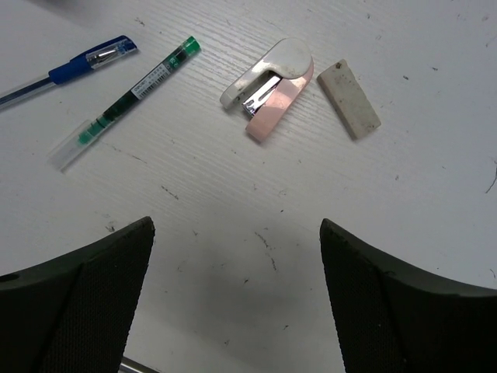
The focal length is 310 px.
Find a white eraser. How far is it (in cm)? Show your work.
Pixel: (337, 81)
Endpoints: (329, 68), (368, 132)
Size in pixels = sqrt((368 - 329)^2 + (132 - 68)^2) = 75 px
Physical size ≈ 5.3 cm
Distance = focal length * physical size / size in pixels = 310 * 5.3 / 75 = 21.9 cm
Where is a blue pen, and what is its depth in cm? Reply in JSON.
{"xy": [107, 52], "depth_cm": 21.5}
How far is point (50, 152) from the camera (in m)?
0.230
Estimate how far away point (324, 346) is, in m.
0.250
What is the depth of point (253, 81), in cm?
20.0
